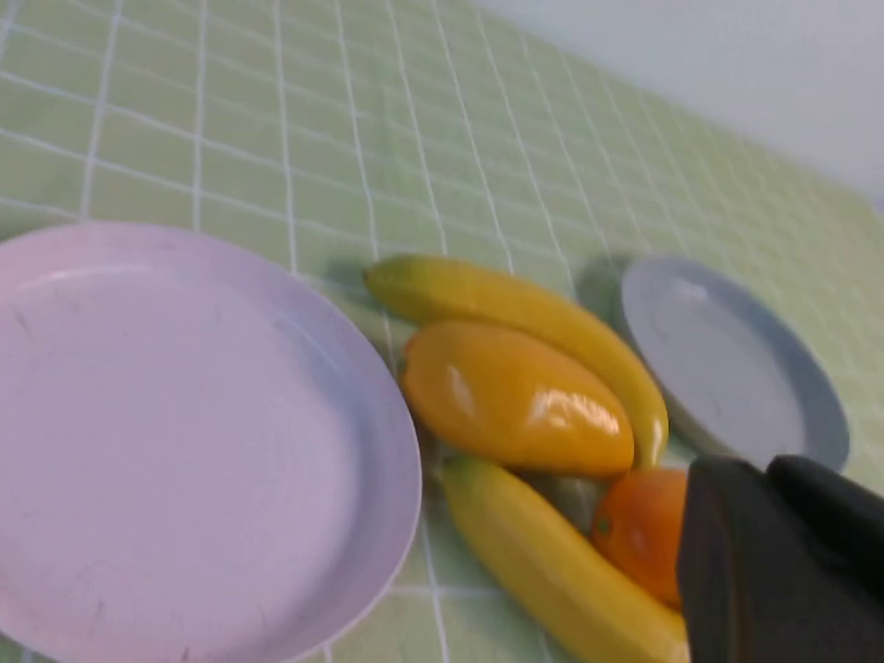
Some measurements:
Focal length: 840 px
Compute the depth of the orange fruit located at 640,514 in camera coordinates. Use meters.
0.351 m
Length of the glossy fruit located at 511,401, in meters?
0.109 m
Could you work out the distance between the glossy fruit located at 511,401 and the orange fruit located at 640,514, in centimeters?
7.2 cm
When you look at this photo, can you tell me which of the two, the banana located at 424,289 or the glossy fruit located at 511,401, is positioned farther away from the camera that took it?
The banana
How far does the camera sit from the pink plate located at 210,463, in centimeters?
31.1 cm
